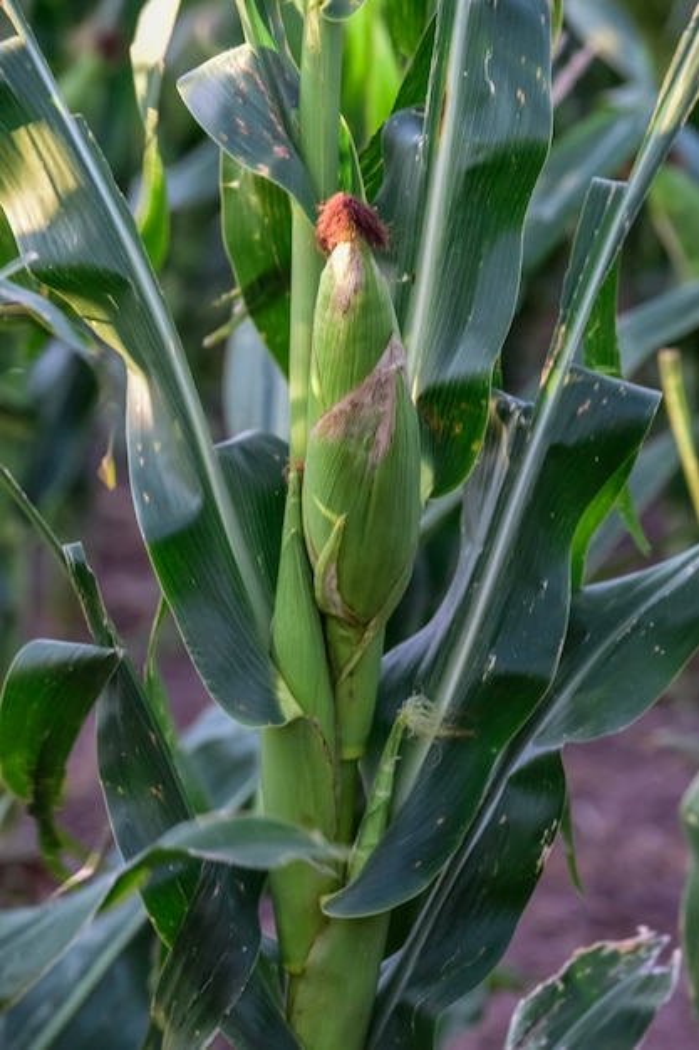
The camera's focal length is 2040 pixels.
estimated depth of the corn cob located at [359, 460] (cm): 100
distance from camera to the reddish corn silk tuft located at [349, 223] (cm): 98
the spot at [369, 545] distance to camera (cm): 102
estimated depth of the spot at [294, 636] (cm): 105
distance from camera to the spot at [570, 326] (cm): 114
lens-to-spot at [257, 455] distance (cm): 114
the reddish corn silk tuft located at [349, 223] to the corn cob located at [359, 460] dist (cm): 11
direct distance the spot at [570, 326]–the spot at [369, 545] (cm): 20
